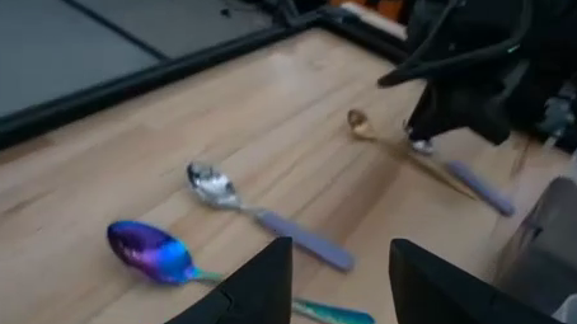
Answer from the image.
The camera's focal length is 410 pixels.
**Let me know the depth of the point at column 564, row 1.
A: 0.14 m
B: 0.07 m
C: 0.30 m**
C

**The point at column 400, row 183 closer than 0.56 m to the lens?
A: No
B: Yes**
B

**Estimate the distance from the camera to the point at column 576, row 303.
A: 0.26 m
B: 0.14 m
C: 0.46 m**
A

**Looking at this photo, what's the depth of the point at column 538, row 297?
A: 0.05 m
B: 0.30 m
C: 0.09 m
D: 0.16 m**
B

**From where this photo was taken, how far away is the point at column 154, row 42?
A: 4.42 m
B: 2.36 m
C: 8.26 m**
B

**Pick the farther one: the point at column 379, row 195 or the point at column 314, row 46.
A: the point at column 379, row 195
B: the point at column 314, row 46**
B

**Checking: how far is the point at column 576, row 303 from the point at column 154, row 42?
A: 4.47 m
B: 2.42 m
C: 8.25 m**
B

